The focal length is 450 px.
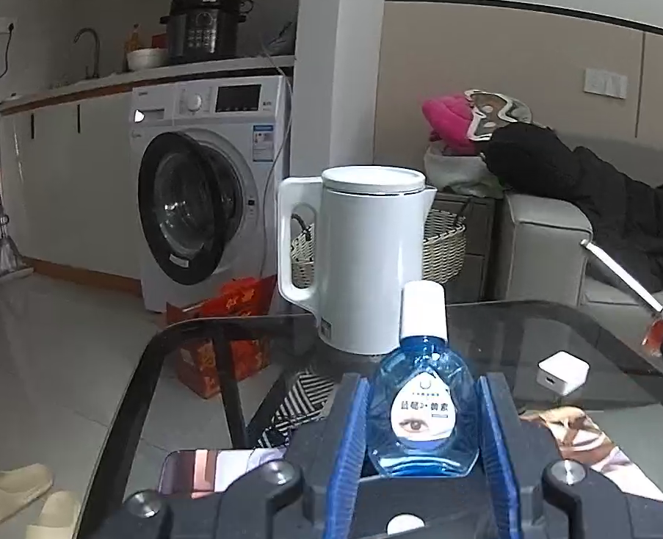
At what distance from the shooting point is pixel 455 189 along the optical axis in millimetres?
1390

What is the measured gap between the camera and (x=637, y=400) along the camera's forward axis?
439mm

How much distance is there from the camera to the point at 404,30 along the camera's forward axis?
160.4 cm

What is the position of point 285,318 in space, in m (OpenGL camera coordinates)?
(-0.072, -0.074, -0.687)

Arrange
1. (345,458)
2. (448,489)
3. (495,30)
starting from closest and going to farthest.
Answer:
(345,458) → (448,489) → (495,30)

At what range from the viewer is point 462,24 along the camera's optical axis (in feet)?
4.999

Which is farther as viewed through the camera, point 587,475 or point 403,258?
point 403,258

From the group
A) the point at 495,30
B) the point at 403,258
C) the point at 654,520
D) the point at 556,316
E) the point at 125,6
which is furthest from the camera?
the point at 125,6

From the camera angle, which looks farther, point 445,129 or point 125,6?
point 125,6

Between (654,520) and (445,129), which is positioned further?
(445,129)

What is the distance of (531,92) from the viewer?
4.960ft

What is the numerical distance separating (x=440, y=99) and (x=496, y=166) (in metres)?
0.372

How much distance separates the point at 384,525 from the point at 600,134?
1684 mm

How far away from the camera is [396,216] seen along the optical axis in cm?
53.3

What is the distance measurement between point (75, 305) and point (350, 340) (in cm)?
164.3

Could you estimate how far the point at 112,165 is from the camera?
5.461ft

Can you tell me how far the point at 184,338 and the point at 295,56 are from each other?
938 millimetres

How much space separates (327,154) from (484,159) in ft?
1.521

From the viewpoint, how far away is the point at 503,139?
115.4cm

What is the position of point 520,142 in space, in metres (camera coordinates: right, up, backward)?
(0.512, 0.357, -1.131)

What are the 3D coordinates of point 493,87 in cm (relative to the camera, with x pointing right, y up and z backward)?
(59.8, 70.9, -156.0)

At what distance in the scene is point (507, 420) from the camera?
0.093 meters

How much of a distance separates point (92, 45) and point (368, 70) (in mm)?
1720
